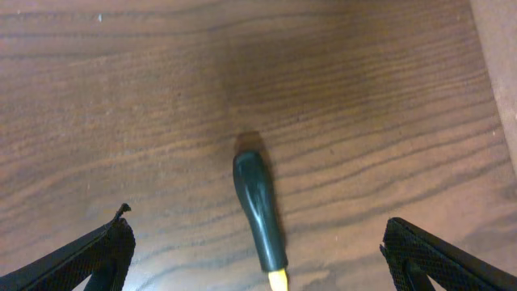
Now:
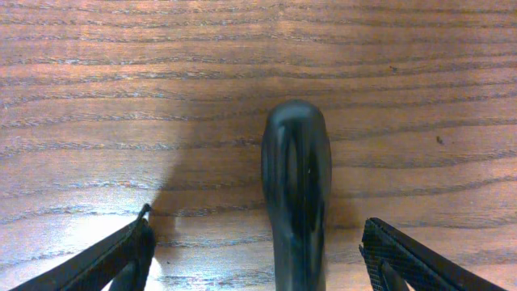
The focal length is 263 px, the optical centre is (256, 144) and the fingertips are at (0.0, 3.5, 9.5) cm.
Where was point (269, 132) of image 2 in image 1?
[235, 169]
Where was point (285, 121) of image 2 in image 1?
[242, 161]
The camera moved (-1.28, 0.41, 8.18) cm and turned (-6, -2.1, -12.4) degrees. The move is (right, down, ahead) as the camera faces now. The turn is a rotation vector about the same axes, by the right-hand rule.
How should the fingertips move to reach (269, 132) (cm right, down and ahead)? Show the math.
Same point in image 1: (235, 169)
Lens distortion: small
With the camera's turn undone = (235, 169) rotated by (6, 2.1, 12.4) degrees = (243, 138)
Disparity in x = 243 - 269 = -26 px
Pixels from centre = 243 - 256 = -13 px
Depth = (focal length * move right - pixels from centre * move ahead) / disparity = (263 * (-1.28) - (-13) * 8.18) / (-26) = (-336.64 - (-106.34)) / (-26) = -230.3 / (-26) = 8.9 cm
Right of the camera = (x - centre x) * depth / focal length = (269 - 256) * 8.9 / 263 = 0.4 cm
Down from the camera = (y - centre y) * depth / focal length = (132 - 144) * 8.9 / 263 = -0.4 cm
Offset = (right, down, depth) - fingertips = (0.4, -0.4, 8.9) - (0.0, 3.5, 9.5) = (0.4, -3.9, -0.6) cm
Would the fingertips close on that exact spot? no
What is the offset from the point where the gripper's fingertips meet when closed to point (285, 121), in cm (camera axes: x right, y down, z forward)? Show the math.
Same point in image 1: (242, 161)
Lens distortion: small
With the camera's turn undone = (242, 161) rotated by (6, 2.1, 12.4) degrees = (251, 131)
Disparity in x = 251 - 285 = -34 px
Pixels from centre = 251 - 256 = -5 px
Depth = (focal length * move right - pixels from centre * move ahead) / disparity = (263 * (-1.28) - (-5) * 8.18) / (-34) = (-336.64 - (-40.9)) / (-34) = -295.74 / (-34) = 8.7 cm
Right of the camera = (x - centre x) * depth / focal length = (285 - 256) * 8.7 / 263 = 1.0 cm
Down from the camera = (y - centre y) * depth / focal length = (121 - 144) * 8.7 / 263 = -0.8 cm
Offset = (right, down, depth) - fingertips = (1.0, -0.8, 8.7) - (0.0, 3.5, 9.5) = (1.0, -4.3, -0.8) cm
Would the fingertips close on that exact spot? no
